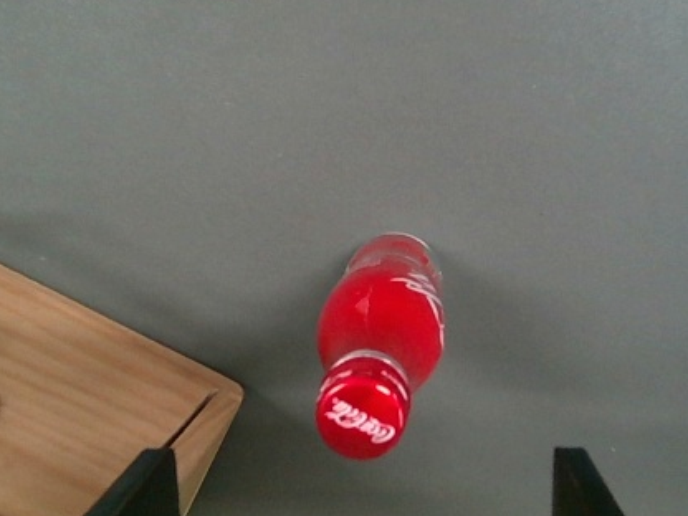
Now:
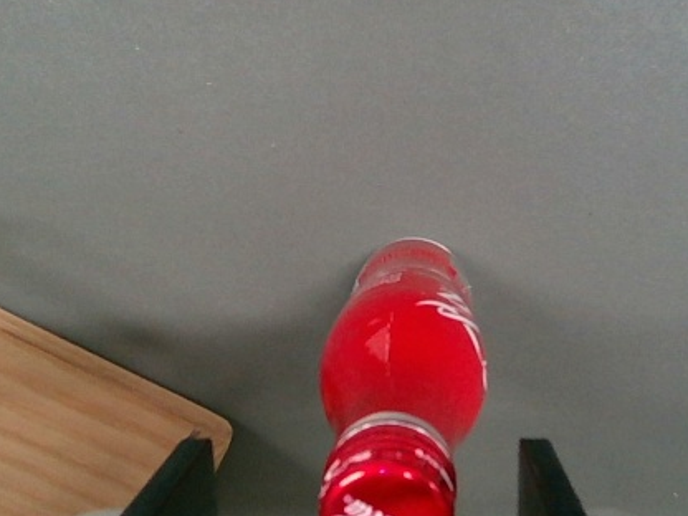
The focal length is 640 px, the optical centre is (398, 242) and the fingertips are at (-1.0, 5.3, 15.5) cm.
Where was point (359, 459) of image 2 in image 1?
[343, 375]
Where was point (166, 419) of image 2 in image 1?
[189, 380]
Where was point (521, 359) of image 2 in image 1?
[487, 334]
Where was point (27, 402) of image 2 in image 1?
[79, 361]
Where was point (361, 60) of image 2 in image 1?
[353, 85]
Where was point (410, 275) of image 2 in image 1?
[388, 260]
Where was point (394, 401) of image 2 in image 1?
[370, 344]
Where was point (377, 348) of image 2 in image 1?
[360, 311]
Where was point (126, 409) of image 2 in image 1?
[157, 371]
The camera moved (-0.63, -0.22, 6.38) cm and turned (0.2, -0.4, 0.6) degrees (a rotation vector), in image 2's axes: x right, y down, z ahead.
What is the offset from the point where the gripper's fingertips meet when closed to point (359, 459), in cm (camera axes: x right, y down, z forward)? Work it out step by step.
Same point in image 1: (343, 375)
Lens distortion: small
With the camera's turn undone = (343, 375) rotated by (-0.2, 0.4, -0.6) degrees = (349, 378)
Shift in y = 378 - 459 = -81 px
Pixels from centre = 378 - 242 = 136 px
Depth = (focal length * move down - pixels from centre * move ahead) / shift = (640 * (-0.22) - 136 * 6.38) / (-81) = (-140.8 - 867.68) / (-81) = -1008.48 / (-81) = 12.5 cm
Right of the camera = (x - centre x) * depth / focal length = (359 - 398) * 12.5 / 640 = -0.8 cm
Down from the camera = (y - centre y) * depth / focal length = (459 - 242) * 12.5 / 640 = 4.2 cm
Offset = (right, down, depth) - fingertips = (-0.8, 4.2, 12.5) - (-1.0, 5.3, 15.5) = (0.2, -1.1, -3.0) cm
Between the fingers? maybe
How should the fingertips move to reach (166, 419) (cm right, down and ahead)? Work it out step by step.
Same point in image 1: (189, 380)
Lens distortion: small
With the camera's turn undone = (189, 380) rotated by (-0.2, 0.4, -0.6) degrees = (195, 384)
Shift in y = 384 - 419 = -35 px
Pixels from centre = 384 - 242 = 142 px
Depth = (focal length * move down - pixels from centre * move ahead) / shift = (640 * (-0.22) - 142 * 6.38) / (-35) = (-140.8 - 905.96) / (-35) = -1046.76 / (-35) = 29.9 cm
Right of the camera ≈ -11.0 cm
Down from the camera ≈ 8.4 cm
Offset = (right, down, depth) - fingertips = (-11.0, 8.4, 29.9) - (-1.0, 5.3, 15.5) = (-10.0, 3.1, 14.4) cm
Between the fingers? no
